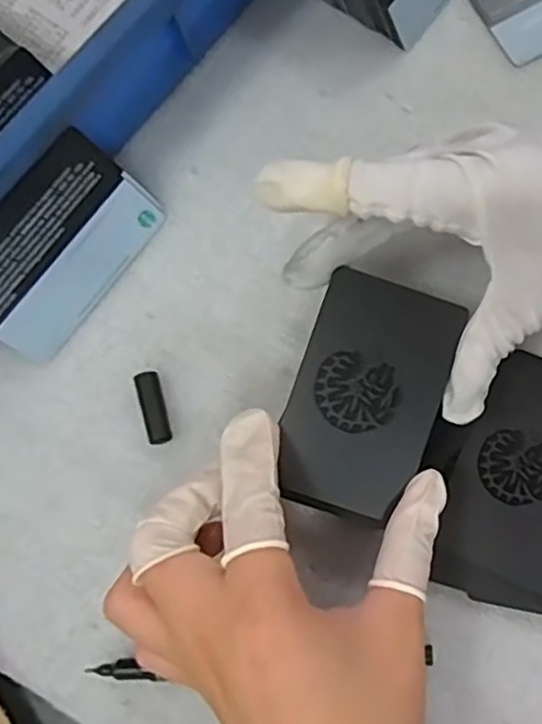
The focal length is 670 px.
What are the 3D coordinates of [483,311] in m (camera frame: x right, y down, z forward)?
(0.079, -0.018, 0.234)

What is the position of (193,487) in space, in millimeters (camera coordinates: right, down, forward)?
(-24, 44, 242)

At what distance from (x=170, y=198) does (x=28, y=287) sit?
74mm

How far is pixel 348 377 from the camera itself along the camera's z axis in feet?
0.819

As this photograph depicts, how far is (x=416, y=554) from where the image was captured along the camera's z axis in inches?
8.84

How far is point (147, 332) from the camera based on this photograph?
1.034ft

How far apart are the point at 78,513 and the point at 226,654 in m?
0.119

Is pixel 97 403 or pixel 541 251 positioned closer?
pixel 541 251

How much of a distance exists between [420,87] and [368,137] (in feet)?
0.118

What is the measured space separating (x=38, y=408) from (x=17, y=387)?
0.046 ft

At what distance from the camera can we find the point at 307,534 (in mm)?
285

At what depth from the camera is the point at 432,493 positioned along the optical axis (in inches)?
9.32

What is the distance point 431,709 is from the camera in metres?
0.254

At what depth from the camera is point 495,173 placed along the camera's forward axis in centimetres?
20.7

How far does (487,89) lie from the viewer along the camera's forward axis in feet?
1.001

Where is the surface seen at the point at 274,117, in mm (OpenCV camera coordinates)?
(5, -117, 325)

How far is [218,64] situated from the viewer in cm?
34.0

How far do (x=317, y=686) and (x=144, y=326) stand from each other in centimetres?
17.7

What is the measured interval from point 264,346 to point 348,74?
0.463ft
